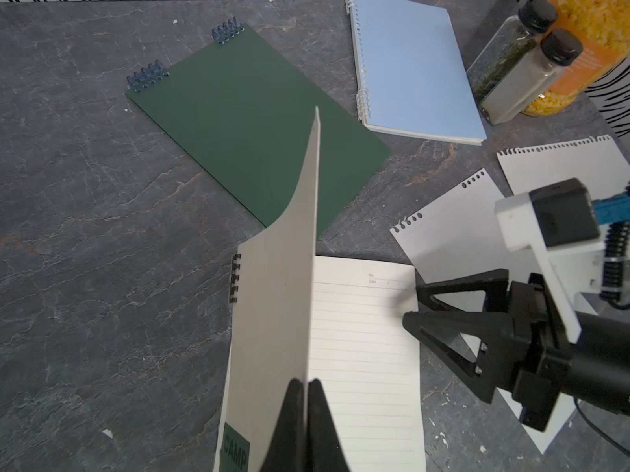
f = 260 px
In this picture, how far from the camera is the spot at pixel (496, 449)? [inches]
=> The spot at pixel (496, 449) sits about 10.1 in away.
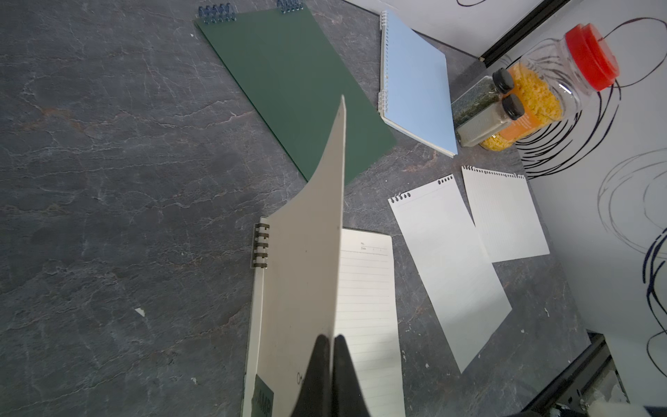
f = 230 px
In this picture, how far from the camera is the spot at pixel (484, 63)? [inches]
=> The spot at pixel (484, 63) sits about 27.4 in away.
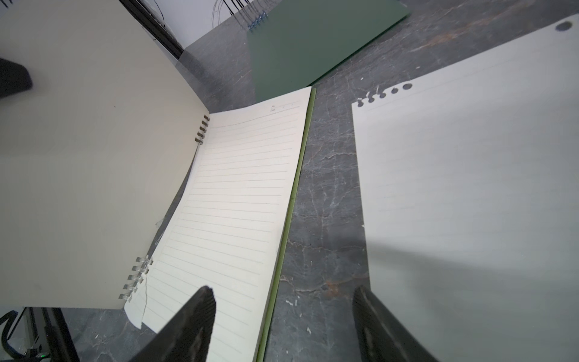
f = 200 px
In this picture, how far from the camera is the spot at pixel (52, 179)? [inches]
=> The spot at pixel (52, 179) sits about 7.0 in away.
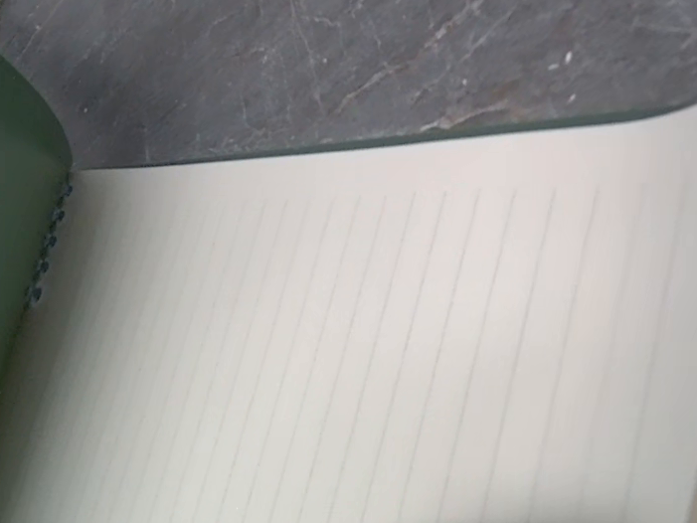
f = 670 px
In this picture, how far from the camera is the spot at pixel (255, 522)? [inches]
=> The spot at pixel (255, 522) sits about 5.8 in away.
